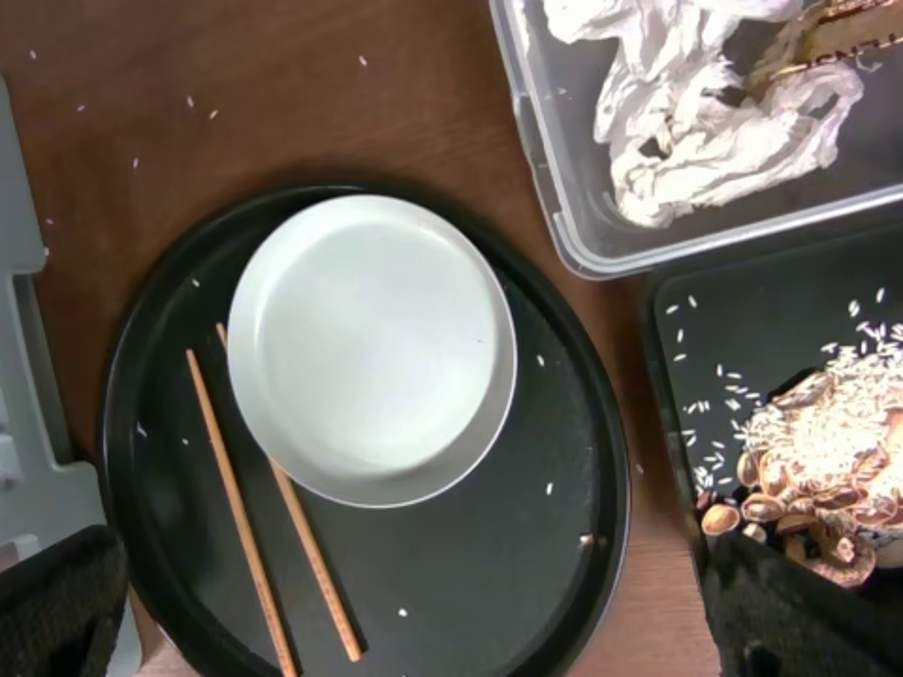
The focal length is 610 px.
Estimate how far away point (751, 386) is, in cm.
31.7
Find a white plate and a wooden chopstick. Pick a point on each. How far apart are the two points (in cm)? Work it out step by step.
White plate: at (373, 348), depth ≈ 38.1 cm
Wooden chopstick: at (348, 638), depth ≈ 40.0 cm
Gap in the image plane ≈ 19.2 cm
Depth gap = 40.0 - 38.1 = 1.9 cm
Total distance = sqrt(gap in the image plane^2 + depth gap^2) = sqrt(19.2^2 + 1.9^2) = 19.3 cm
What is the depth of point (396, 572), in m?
0.387
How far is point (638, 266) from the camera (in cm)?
32.8
